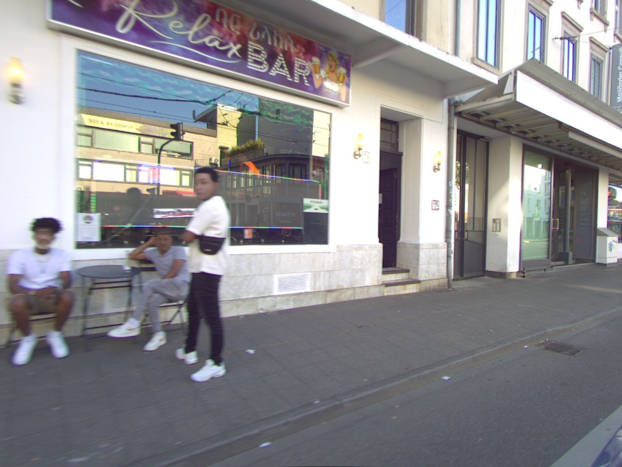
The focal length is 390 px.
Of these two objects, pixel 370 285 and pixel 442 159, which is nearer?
pixel 370 285

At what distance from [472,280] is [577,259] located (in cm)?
678

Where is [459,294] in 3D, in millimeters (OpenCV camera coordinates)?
(2942, 1162, 7498)

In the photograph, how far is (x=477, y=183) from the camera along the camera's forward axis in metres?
10.5

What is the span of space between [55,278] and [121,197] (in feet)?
3.66

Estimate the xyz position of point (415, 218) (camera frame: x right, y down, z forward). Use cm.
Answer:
(216, -31, 783)

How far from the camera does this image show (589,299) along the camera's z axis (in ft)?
25.8

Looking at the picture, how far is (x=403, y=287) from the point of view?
7.31 m

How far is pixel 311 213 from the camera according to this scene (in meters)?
6.14

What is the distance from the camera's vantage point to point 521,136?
32.3 feet

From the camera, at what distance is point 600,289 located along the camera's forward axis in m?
8.74

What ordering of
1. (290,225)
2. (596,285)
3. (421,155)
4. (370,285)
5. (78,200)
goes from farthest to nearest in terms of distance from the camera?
(596,285) → (421,155) → (370,285) → (290,225) → (78,200)

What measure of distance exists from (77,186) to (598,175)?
15733mm

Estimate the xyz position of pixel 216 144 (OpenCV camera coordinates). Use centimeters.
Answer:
(-264, -242, 1097)

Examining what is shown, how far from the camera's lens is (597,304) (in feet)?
24.5

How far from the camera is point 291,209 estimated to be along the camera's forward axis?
5.97 meters

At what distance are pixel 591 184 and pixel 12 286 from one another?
16.3 meters

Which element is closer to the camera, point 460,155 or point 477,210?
point 460,155

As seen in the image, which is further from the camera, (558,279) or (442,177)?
(558,279)

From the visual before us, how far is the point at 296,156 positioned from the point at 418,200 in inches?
108

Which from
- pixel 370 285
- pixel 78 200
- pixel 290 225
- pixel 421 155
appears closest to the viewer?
pixel 78 200

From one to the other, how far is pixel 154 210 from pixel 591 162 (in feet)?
46.2

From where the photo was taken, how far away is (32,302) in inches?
142
